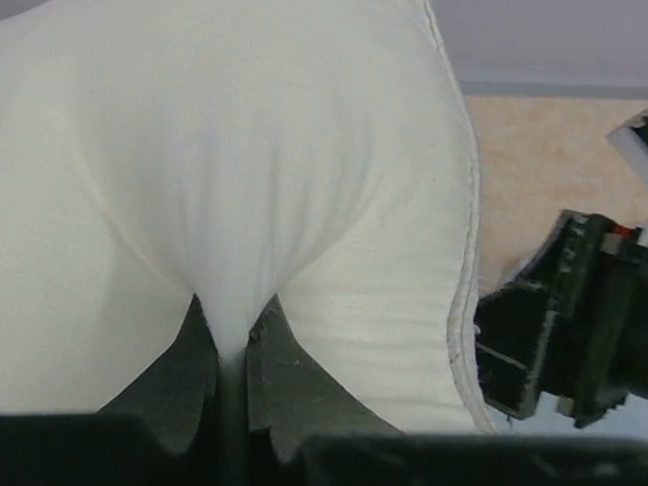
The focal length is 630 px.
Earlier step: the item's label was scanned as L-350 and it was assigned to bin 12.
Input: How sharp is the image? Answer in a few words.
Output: Somewhat soft and slightly blurry.
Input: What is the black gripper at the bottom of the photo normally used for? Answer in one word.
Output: Grasping
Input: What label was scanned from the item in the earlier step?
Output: The scanned label was L-350.
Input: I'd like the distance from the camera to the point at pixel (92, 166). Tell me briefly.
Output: Somewhere near 171 mm.
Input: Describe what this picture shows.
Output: A dark gripper pinches a piece of cream-white fabric with a stitched edge, with a black mechanical-looking object to the right and a beige surface behind.
